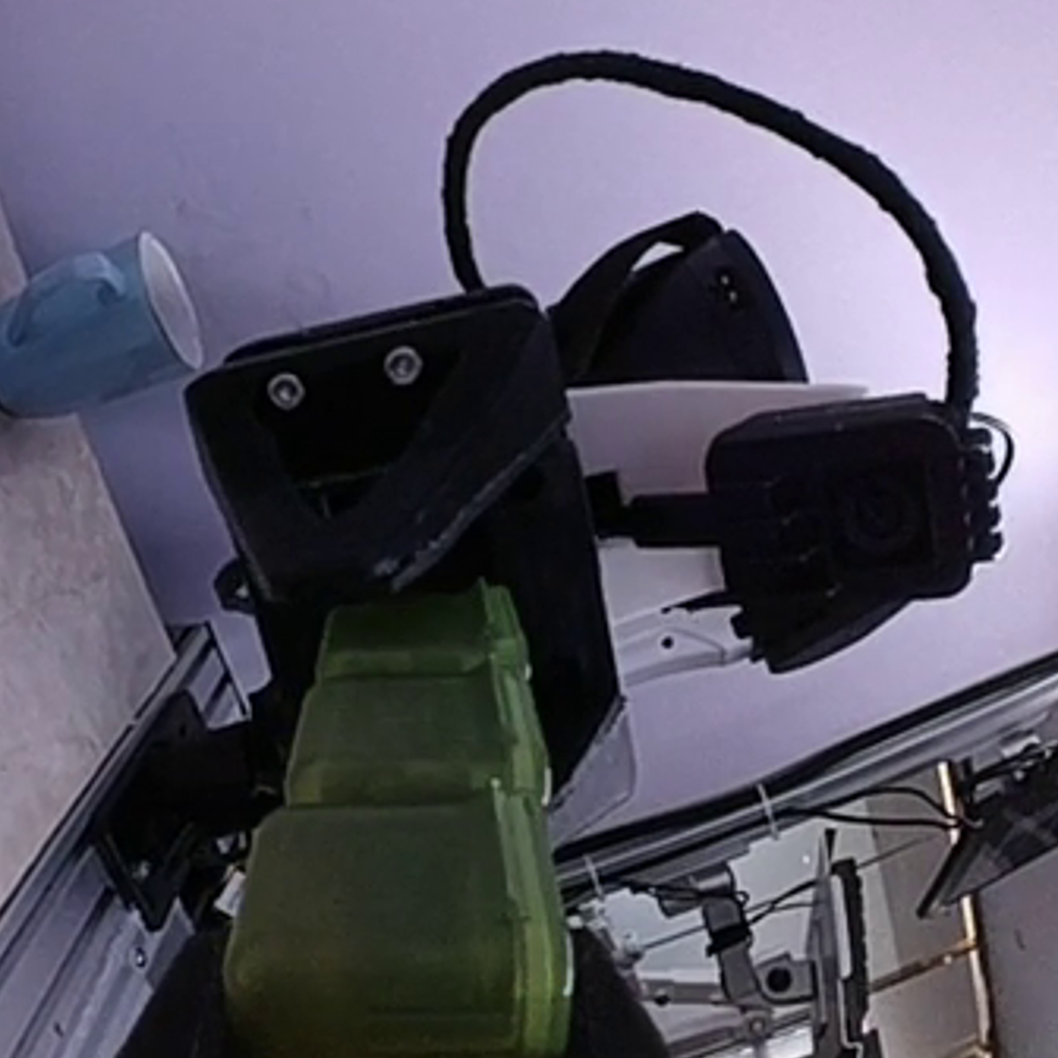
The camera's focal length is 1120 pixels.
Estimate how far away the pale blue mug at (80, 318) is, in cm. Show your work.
Physical size ≈ 7.9 cm
Opposite edges: (62, 263), (108, 401)
Size in pixels = sqrt((108 - 62)^2 + (401 - 263)^2) = 145 px
Distance = focal length * physical size / size in pixels = 1120 * 7.9 / 145 = 61.0 cm
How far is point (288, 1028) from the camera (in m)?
0.07
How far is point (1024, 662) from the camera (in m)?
0.79
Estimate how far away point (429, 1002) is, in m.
0.07
